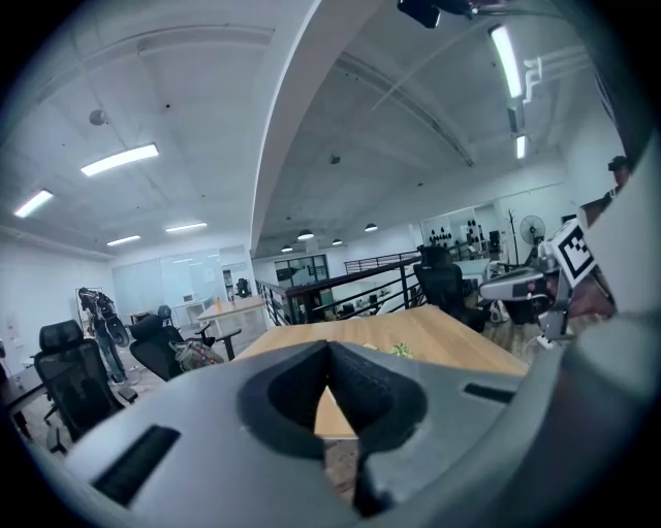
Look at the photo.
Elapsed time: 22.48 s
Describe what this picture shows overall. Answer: A fisheye view over a gripper shows a wooden table in a bright indoor workspace with black office chairs, a dark railing and ceiling lights.
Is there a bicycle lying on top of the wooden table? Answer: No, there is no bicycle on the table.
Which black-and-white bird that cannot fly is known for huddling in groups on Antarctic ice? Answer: The emperor penguin is known for huddling on Antarctic ice.
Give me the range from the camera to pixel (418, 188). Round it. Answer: Pixel (418, 188) sits about 17 feet away.
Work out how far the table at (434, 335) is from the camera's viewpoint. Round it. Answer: 2 feet or so.
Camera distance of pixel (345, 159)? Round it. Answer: The depth is 11 feet.
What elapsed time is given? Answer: 22.48 seconds
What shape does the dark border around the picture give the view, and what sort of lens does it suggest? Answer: The dark corners give a rounded view, which suggests a wide-angle fisheye lens.
